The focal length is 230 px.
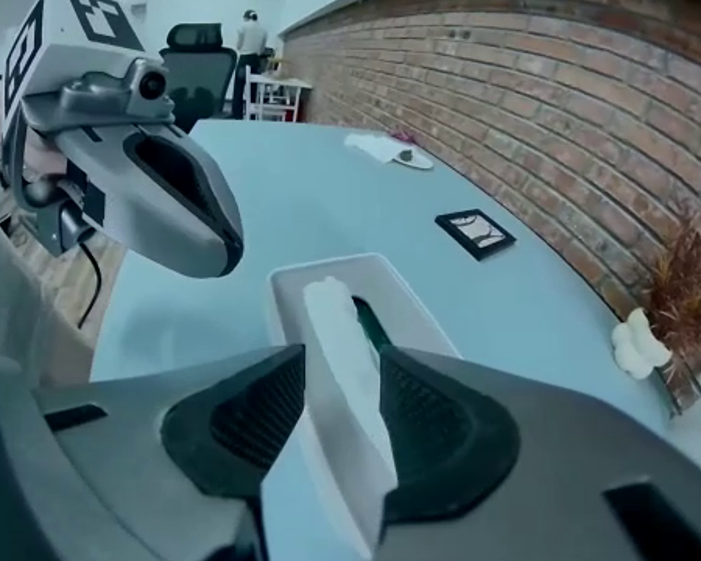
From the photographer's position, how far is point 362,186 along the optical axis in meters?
0.461

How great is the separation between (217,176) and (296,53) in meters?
3.503

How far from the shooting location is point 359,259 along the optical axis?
0.234m

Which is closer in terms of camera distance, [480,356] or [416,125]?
[480,356]

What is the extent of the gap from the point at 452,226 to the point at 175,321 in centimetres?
44.3

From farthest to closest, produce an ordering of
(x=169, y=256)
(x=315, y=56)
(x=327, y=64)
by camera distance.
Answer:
(x=315, y=56), (x=327, y=64), (x=169, y=256)

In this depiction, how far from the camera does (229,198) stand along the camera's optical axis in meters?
0.126

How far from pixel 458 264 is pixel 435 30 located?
939 mm

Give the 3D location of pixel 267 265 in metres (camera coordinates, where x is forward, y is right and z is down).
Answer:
(0.269, -0.099, -0.016)

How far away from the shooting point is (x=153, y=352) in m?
0.171

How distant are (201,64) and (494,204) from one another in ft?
5.245

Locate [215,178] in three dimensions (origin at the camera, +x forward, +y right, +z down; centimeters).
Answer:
(12.4, -8.5, -6.1)

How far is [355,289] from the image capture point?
0.210 m

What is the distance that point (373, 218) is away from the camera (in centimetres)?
38.6

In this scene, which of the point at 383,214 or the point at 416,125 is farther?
the point at 416,125

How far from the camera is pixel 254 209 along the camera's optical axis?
1.083 ft

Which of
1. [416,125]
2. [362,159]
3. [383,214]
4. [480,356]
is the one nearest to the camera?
[480,356]

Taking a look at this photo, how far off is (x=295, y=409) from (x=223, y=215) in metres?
0.102

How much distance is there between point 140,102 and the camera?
81mm

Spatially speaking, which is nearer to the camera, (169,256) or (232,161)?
(169,256)

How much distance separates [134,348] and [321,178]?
416 millimetres

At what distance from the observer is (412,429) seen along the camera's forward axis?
9.1 cm

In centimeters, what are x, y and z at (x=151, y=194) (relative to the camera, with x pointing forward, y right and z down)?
(8.1, -9.1, -3.5)
